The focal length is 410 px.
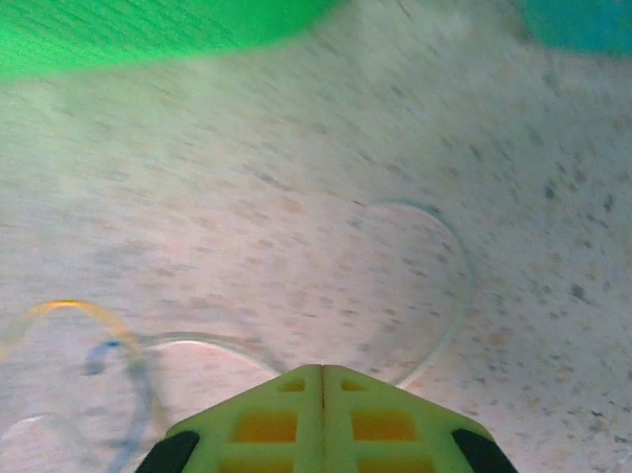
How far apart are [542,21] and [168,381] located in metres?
0.19

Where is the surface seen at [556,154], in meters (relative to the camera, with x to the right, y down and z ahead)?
(0.075, -0.026, 0.126)

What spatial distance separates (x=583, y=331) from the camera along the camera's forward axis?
0.12 meters

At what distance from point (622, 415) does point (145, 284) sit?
17.2 cm

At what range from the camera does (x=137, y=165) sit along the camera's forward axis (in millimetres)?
182

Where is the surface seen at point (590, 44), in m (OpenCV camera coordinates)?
(0.086, -0.060, 0.126)

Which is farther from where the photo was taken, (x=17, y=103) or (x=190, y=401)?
(x=17, y=103)

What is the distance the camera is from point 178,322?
165 millimetres

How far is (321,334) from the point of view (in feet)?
0.48

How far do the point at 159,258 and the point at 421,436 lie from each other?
0.14 meters

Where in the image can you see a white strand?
(469, 288)

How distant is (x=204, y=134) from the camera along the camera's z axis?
0.564 feet

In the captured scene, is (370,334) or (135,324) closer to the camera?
(370,334)

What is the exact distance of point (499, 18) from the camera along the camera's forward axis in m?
0.14

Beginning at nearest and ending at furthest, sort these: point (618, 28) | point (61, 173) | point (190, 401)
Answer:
point (618, 28), point (190, 401), point (61, 173)

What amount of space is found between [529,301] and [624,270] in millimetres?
27

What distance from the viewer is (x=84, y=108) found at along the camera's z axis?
7.78 inches

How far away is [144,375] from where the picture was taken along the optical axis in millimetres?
168
